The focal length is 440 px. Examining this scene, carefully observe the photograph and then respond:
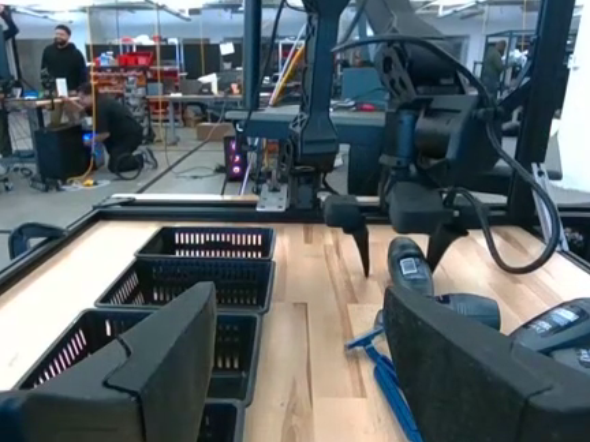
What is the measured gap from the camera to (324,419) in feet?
1.187

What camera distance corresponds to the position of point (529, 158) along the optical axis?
75.3cm

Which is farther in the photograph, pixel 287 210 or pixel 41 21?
pixel 41 21

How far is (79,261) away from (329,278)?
35.6 centimetres

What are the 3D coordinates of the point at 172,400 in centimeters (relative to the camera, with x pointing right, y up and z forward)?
(-2.0, -2.9, 7.0)

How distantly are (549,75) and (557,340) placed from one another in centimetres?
49.6

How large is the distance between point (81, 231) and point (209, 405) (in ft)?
1.803

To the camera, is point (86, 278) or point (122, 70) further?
point (122, 70)

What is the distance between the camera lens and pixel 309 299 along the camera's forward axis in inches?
21.21

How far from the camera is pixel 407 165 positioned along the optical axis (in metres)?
0.466

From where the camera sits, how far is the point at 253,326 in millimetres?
379

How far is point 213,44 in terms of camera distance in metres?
4.116

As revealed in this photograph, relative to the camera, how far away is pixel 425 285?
0.483 meters

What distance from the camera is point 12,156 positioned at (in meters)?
3.424

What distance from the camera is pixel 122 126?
12.076 feet

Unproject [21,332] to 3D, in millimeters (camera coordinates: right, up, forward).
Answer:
(-300, -122, 458)

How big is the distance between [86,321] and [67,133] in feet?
11.610

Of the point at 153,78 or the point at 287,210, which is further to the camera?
the point at 153,78

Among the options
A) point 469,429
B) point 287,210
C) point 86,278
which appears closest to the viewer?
point 469,429

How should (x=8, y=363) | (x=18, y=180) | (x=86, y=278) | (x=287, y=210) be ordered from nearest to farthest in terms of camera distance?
1. (x=8, y=363)
2. (x=86, y=278)
3. (x=287, y=210)
4. (x=18, y=180)

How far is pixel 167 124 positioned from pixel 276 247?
12.621 feet

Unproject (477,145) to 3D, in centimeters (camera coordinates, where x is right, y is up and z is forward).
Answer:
(16.3, 6.8, 41.2)

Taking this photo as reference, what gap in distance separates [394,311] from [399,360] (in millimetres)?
11
